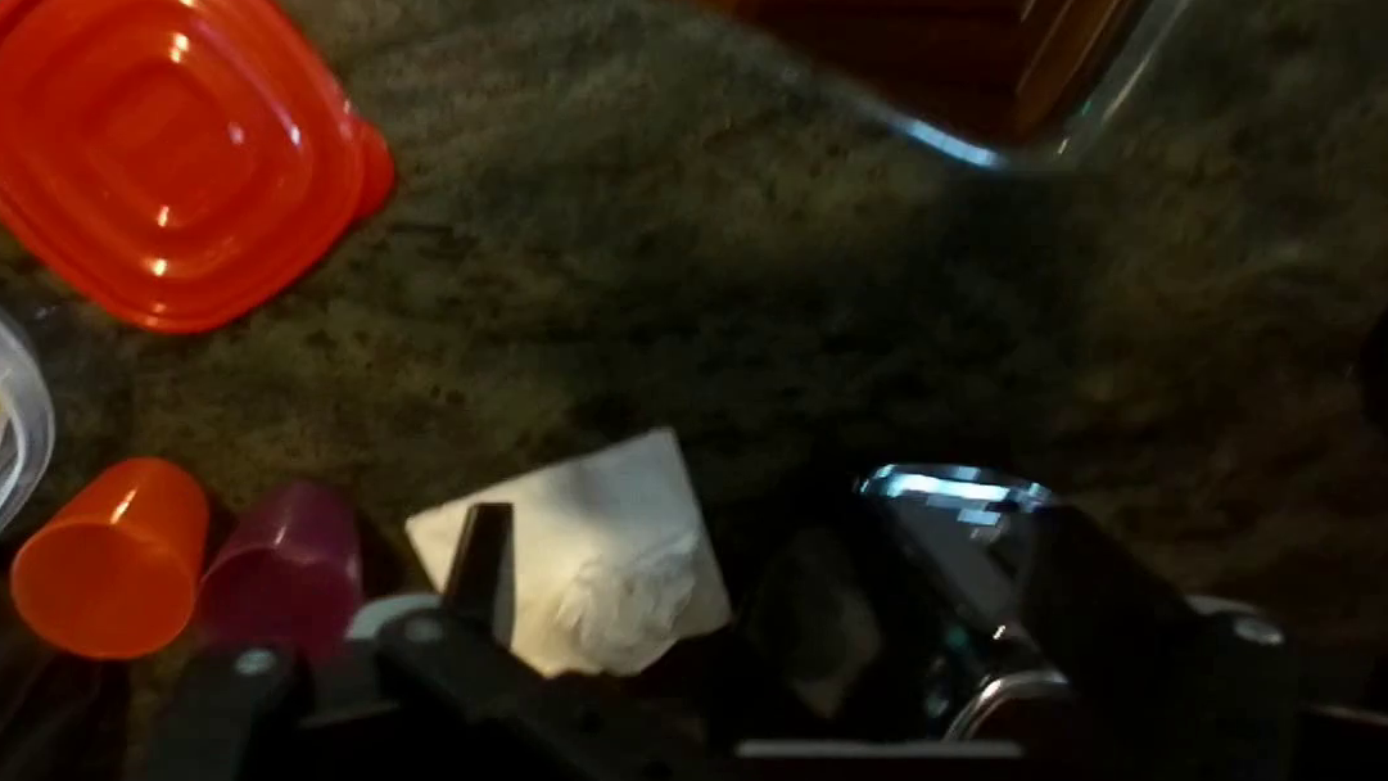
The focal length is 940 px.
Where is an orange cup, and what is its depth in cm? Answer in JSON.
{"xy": [111, 561], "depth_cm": 47.7}
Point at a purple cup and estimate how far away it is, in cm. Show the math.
Location: (286, 561)
Edges: (217, 555), (362, 578)
Size in pixels = sqrt((362 - 217)^2 + (578 - 555)^2) = 147 px
Actual size ≈ 6.6 cm
Distance from the camera = focal length * actual size / size in pixels = 940 * 6.6 / 147 = 42.2 cm
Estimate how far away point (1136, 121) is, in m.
0.488
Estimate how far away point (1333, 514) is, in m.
0.623
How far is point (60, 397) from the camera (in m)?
0.470
